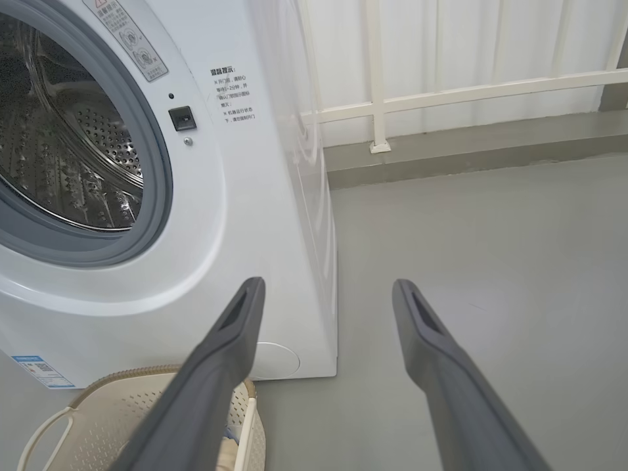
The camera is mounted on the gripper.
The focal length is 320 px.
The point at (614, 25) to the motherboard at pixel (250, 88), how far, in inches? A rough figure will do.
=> I can't spot any motherboard.
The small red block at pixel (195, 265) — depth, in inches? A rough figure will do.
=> I can't answer that: there isn't a small red block in the photo.
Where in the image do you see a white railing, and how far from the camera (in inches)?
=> (489, 91), 44 in
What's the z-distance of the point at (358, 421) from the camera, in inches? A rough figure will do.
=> 19 in.
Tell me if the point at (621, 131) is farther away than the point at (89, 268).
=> Yes.
